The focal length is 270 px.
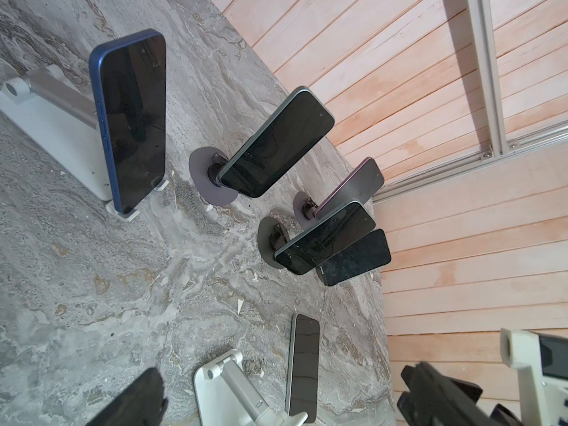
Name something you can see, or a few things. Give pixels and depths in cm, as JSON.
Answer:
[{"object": "white folding stand", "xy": [45, 117], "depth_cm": 24.7}, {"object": "blue phone", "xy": [136, 121], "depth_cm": 22.6}]

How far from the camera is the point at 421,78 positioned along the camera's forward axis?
63.9cm

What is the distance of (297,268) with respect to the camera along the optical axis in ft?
1.378

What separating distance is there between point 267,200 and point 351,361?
0.362 meters

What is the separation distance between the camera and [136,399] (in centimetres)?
7.6

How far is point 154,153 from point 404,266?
804 mm

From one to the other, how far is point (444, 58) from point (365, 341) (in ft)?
2.042

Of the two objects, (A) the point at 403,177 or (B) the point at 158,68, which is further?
(A) the point at 403,177

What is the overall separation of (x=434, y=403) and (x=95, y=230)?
11.42 inches

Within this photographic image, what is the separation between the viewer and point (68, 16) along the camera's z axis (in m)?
0.297

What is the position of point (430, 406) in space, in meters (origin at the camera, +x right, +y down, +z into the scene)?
(0.045, 0.056, 0.079)

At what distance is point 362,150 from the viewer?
831mm

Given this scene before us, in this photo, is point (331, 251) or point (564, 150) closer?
point (331, 251)

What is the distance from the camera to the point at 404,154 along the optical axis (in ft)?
2.760

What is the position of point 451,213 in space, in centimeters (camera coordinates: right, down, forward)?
(51.6, 0.3, 81.8)

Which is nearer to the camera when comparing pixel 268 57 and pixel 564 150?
pixel 268 57

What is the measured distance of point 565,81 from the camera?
621 millimetres

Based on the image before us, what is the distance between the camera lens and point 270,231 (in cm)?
45.6
